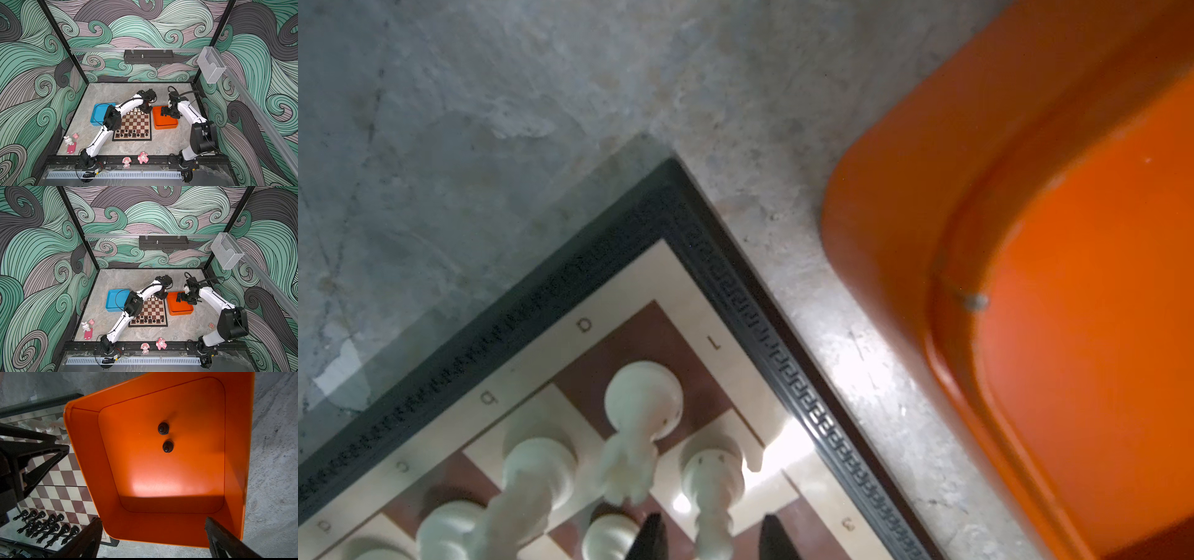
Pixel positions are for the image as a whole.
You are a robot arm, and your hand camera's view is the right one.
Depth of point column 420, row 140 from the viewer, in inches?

Point column 420, row 140 has a depth from the camera of 3.6 in.

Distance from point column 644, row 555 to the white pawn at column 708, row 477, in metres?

The white pawn at column 708, row 477 and point column 644, row 555 sit about 0.025 m from each other.

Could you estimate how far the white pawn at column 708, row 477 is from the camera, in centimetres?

In camera coordinates, the white pawn at column 708, row 477 has a depth of 9.8 cm.

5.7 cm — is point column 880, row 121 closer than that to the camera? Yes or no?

No.

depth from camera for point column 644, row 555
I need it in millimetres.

Point column 644, row 555 lies at roughly 76 mm from the camera.

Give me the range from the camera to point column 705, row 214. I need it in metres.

The z-distance from the camera to point column 705, row 214 is 0.089 m.

